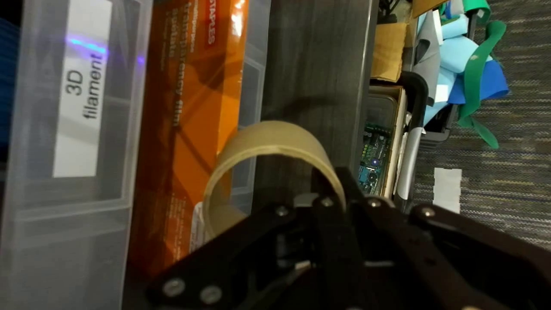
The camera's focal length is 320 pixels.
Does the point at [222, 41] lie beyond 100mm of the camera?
yes
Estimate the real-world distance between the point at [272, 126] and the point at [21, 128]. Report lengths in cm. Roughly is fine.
About 11cm apart.
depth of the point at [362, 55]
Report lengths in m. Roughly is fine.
0.25m or so.
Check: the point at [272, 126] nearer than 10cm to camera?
no
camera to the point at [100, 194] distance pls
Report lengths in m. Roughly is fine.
Estimated at 0.14m.
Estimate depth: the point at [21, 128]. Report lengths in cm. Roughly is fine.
12cm from the camera.
